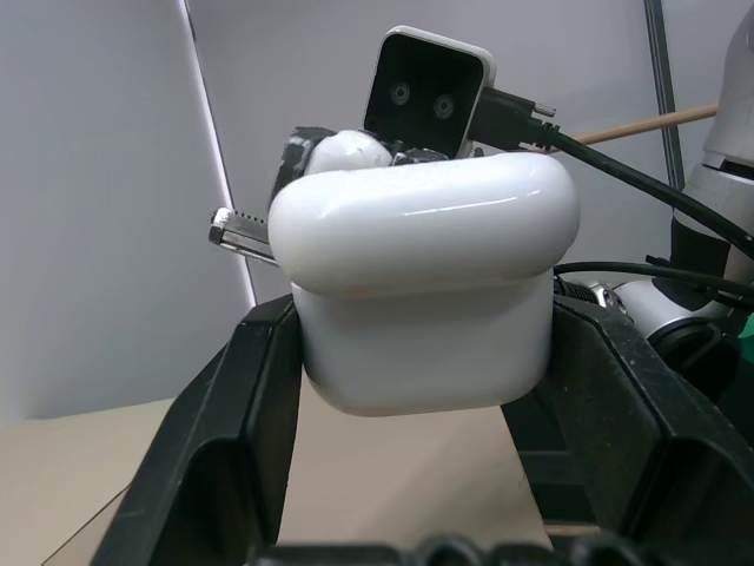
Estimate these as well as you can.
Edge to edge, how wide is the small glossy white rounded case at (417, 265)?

4.7cm

